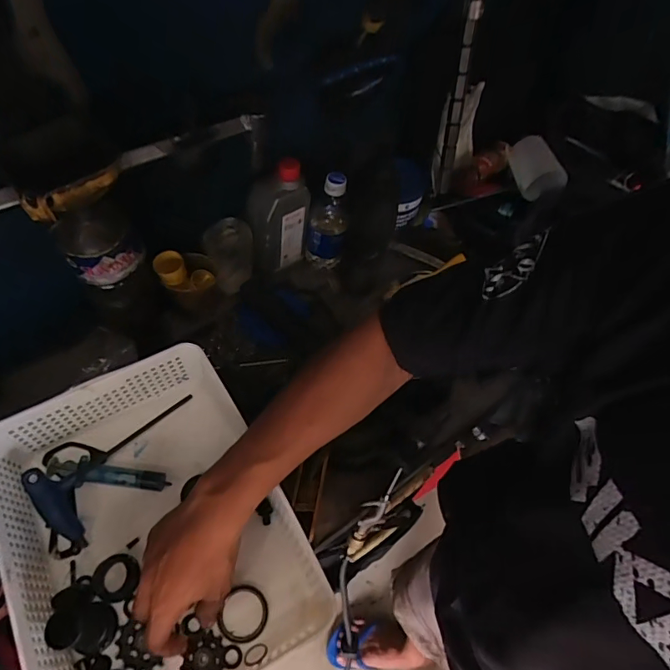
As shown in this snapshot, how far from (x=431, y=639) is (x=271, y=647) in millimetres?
276

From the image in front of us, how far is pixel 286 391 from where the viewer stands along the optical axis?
1.424 feet

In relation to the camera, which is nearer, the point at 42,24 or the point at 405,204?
the point at 42,24

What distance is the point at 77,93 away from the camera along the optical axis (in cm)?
43.4

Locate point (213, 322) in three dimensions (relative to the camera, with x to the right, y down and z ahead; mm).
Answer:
(-179, -18, 679)

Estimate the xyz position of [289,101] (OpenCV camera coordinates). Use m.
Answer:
(-0.061, -0.302, 0.614)

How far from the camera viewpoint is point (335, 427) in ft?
1.436

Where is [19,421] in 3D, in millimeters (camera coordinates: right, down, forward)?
(-333, 92, 478)

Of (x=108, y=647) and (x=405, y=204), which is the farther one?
(x=405, y=204)

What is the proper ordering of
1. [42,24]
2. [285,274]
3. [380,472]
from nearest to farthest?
1. [42,24]
2. [380,472]
3. [285,274]

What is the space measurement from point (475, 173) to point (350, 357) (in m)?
0.529

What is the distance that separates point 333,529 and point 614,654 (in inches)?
12.51

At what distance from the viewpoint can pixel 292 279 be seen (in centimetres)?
73.7

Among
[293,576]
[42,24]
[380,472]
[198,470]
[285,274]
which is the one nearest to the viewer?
[42,24]

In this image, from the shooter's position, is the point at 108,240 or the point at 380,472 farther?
the point at 380,472

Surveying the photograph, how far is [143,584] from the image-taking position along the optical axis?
1.328 ft

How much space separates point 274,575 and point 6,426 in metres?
0.322

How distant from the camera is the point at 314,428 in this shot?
42.6 centimetres

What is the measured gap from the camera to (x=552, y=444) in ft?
1.123

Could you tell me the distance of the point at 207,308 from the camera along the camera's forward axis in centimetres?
69.3

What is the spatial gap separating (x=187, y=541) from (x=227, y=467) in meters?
0.070

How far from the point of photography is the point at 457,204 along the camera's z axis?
81.0 cm

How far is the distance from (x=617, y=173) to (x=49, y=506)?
973mm
